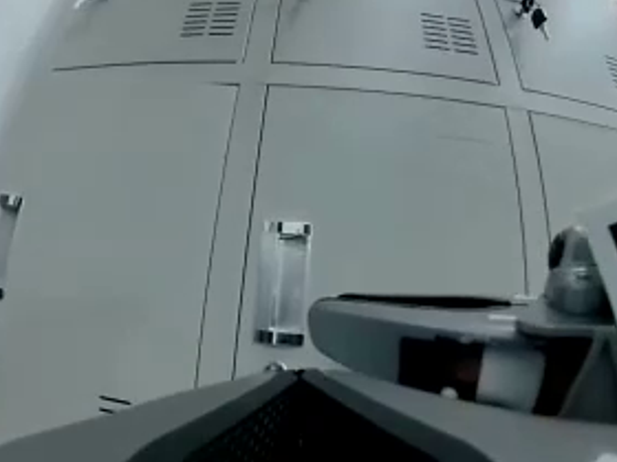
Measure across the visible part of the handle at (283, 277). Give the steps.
True size ≈ 10.7 cm
Endpoints: (279, 346), (287, 221)
Size in pixels = √((287 - 279)² + (346 - 221)²) = 125 px
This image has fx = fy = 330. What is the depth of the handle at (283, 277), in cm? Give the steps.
Distance from the camera = focal length × true size / size in pixels = 330 × 10.7 / 125 = 28.2 cm
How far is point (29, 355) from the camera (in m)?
0.26
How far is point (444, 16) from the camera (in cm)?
35.7
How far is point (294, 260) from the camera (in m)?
0.28
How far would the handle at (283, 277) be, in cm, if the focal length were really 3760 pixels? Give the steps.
Distance from the camera = focal length × true size / size in pixels = 3760 × 10.7 / 125 = 321.9 cm
